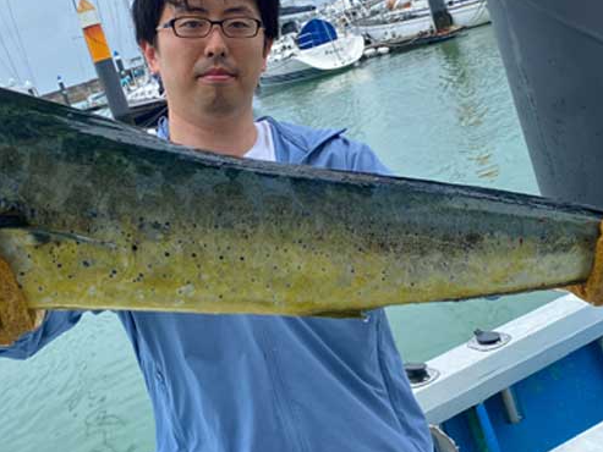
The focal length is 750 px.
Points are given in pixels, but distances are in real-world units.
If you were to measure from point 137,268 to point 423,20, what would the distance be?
40520 mm

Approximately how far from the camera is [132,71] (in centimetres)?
5739

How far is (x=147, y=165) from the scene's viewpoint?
4.70 ft

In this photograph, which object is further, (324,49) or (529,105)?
(324,49)

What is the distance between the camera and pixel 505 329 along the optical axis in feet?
12.5

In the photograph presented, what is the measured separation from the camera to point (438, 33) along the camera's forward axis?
124 feet

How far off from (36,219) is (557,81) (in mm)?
1929

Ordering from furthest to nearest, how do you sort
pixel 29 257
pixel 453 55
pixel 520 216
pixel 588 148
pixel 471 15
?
pixel 471 15, pixel 453 55, pixel 588 148, pixel 520 216, pixel 29 257

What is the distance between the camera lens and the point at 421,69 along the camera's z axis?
30270mm

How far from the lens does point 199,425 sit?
1.71 meters

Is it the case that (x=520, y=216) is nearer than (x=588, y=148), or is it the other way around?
(x=520, y=216)

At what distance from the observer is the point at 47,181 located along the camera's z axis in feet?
4.50

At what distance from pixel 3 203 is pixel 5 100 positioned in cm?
20

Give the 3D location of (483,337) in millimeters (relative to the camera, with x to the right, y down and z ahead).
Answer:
(904, 555, 3719)

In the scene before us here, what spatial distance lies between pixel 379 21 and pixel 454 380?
42.4 meters

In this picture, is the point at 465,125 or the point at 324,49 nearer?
the point at 465,125

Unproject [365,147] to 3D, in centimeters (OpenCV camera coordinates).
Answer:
(17, -21, 198)

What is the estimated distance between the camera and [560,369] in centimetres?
375

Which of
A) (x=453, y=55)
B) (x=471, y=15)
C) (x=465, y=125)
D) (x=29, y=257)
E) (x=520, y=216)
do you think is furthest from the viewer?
(x=471, y=15)

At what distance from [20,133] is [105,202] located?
0.20 metres

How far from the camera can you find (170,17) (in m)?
1.84

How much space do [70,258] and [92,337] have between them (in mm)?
10212

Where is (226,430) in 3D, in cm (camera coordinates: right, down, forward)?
(-17, 46, 169)
